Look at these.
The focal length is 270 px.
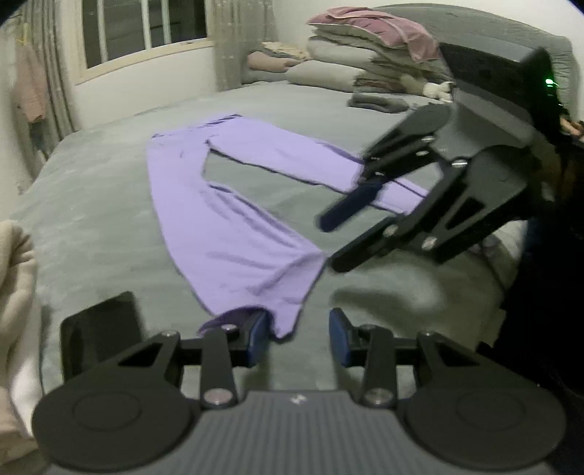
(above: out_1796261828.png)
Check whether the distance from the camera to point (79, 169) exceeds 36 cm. yes
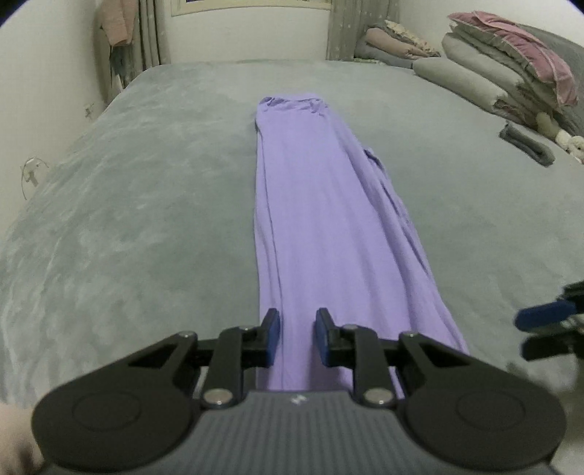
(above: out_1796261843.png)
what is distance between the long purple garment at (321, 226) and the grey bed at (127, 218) approximately 19 cm
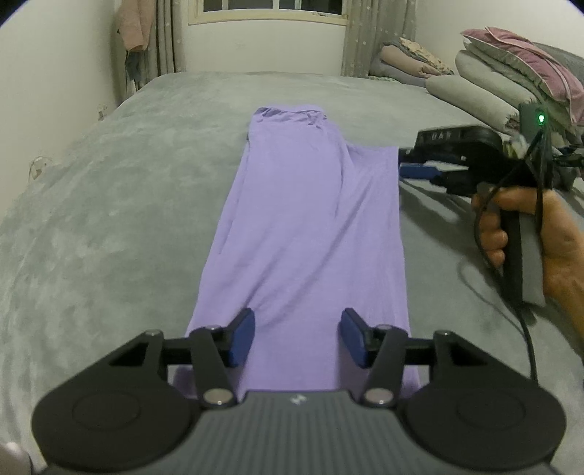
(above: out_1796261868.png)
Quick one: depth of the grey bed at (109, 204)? approximately 24 cm
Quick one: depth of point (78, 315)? approximately 14 cm
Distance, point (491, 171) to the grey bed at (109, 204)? approximately 38 cm
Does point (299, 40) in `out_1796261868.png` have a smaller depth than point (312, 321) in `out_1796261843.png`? no
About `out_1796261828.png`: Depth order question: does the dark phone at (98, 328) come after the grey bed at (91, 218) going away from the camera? no
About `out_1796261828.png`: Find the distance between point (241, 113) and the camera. approximately 78 cm
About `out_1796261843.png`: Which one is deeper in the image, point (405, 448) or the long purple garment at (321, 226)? the long purple garment at (321, 226)
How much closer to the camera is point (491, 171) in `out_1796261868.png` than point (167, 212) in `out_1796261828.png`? 12 cm
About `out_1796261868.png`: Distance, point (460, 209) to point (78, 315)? approximately 39 cm
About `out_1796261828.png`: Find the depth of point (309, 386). approximately 15 cm
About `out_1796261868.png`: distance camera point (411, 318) approximately 17 cm
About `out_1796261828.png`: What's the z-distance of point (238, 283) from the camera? approximately 22 cm
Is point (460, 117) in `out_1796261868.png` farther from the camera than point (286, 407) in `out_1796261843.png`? yes
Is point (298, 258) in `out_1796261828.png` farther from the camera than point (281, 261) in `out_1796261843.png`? yes
